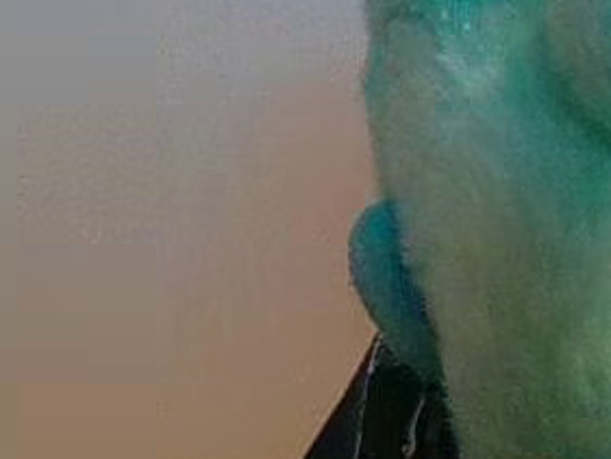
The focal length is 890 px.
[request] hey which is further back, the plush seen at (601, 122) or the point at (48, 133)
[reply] The point at (48, 133)
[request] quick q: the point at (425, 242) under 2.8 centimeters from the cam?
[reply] No
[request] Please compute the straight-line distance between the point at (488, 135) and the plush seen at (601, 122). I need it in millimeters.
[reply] 8 millimeters
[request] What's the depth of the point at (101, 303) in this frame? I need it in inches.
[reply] 13.5 inches
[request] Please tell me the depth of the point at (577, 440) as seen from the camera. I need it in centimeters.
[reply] 6.0 centimeters
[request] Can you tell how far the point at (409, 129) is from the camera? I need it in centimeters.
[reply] 6.5 centimeters
